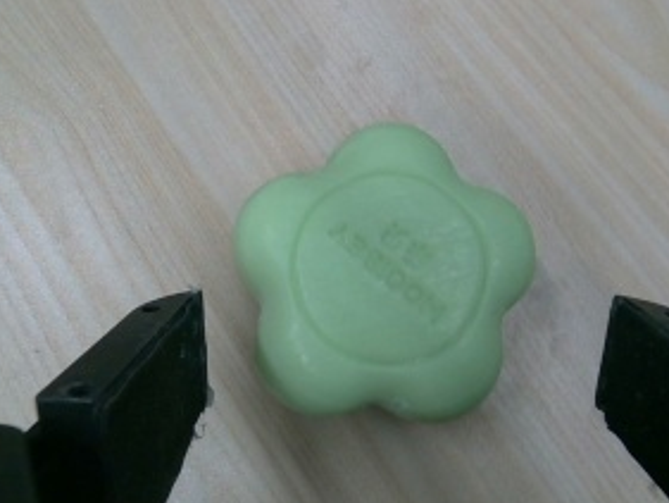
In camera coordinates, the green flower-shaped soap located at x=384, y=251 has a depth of 4.1in.
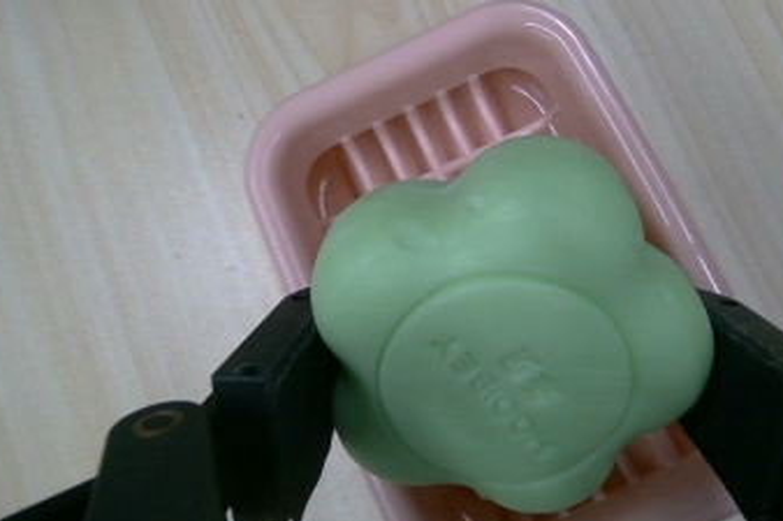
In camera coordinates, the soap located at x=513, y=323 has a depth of 2.6in.
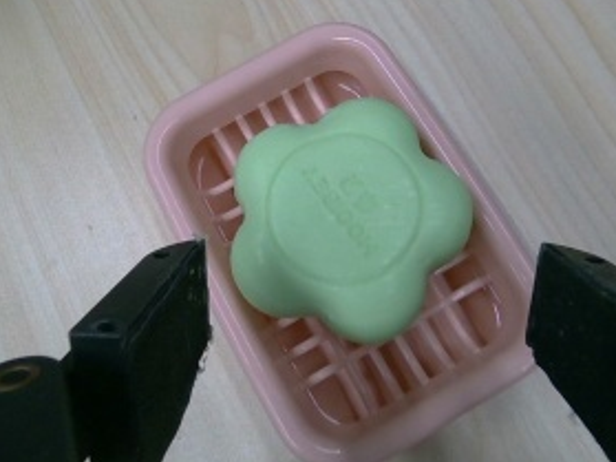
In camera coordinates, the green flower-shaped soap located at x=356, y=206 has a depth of 4.6in.
